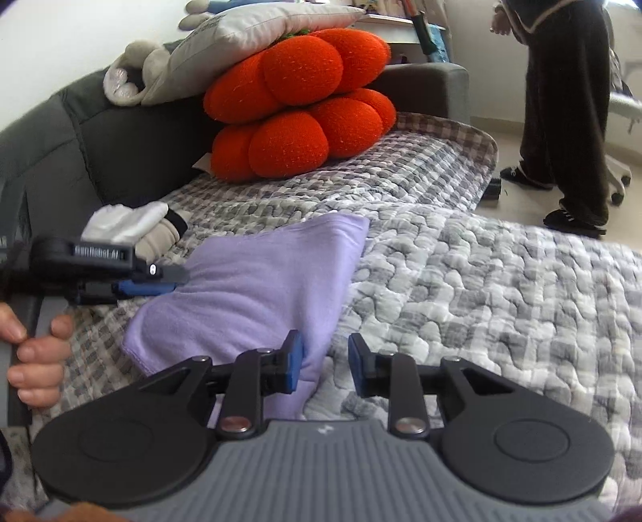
Give the depth of the surface at 309,20 relative to the camera. [cm] Digits only. 41.5
the depth at the surface at 287,111 (cm)? Digits only. 45.2
Guess how far the surface at 508,288 is from the lens. [cm] Digits only. 18.0
Depth check: which is nearer the camera, the surface at 401,24 or the surface at 325,248? surface at 325,248
Order the surface at 413,116 and the surface at 496,237 by distance to the camera: which is closest? surface at 496,237
Distance between the surface at 401,24 and the surface at 496,237 please
[cm] Digits only. 135.7
